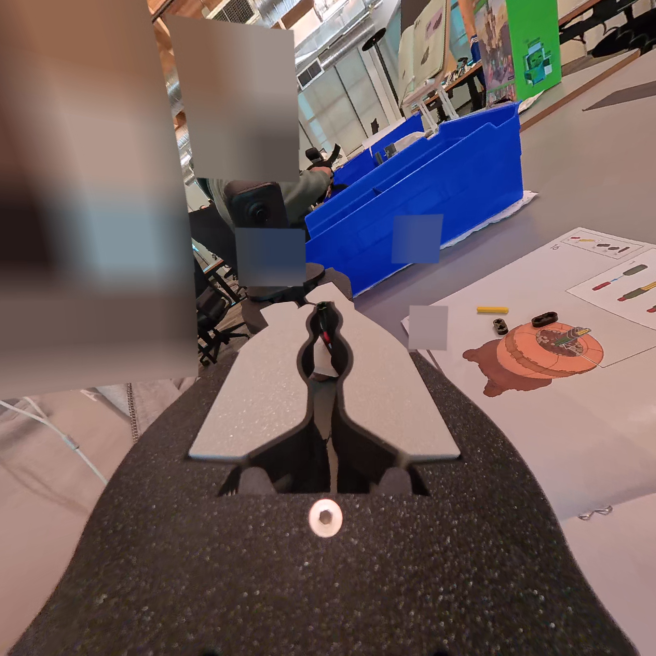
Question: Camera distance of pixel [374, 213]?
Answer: 33.3 centimetres

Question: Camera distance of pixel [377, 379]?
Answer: 8.4 centimetres

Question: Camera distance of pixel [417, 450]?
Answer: 6.5 centimetres

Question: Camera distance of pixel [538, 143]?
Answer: 46.0 centimetres

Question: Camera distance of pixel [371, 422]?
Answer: 7.1 centimetres

